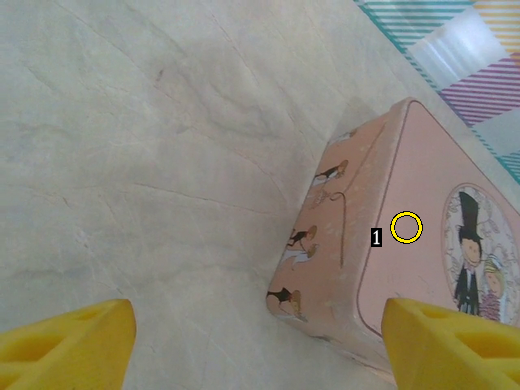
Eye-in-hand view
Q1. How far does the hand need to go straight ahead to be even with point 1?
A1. 10.1 cm

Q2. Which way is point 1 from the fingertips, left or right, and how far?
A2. right: 9.4 cm

